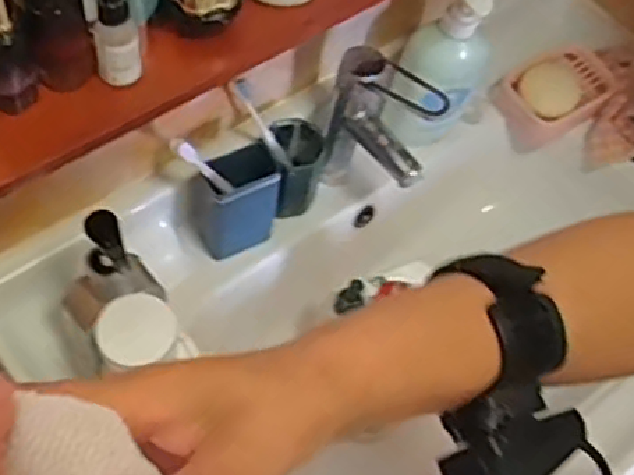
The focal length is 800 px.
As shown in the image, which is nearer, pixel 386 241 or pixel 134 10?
pixel 134 10

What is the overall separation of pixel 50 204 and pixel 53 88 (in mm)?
205

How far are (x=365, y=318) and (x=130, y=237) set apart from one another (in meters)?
0.512

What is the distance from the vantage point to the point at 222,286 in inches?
32.53

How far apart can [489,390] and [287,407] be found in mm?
111

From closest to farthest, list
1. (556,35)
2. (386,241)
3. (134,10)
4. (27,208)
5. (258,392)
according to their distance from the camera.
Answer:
(258,392)
(134,10)
(27,208)
(386,241)
(556,35)

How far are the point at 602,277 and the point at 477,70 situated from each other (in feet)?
1.575

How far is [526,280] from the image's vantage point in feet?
1.151

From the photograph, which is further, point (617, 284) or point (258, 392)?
point (617, 284)

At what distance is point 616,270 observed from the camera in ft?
1.314

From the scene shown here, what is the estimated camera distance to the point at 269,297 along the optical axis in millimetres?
858

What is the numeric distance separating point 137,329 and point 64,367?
0.148 meters

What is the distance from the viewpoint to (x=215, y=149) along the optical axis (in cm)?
78.4

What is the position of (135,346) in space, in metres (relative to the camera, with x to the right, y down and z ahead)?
(-0.140, 0.084, 0.606)

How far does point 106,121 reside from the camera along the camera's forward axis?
20.92 inches

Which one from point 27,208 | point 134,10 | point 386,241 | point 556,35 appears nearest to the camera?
point 134,10

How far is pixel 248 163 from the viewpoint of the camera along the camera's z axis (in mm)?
737

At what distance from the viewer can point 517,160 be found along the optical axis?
0.950 m

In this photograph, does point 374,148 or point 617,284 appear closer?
point 617,284

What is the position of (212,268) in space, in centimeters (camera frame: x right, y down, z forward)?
(-10.9, 3.1, 81.4)

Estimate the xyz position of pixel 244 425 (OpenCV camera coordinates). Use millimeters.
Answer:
(-24, 59, 254)

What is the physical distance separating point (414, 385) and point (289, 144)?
0.530 m

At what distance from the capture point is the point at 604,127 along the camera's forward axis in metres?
0.944
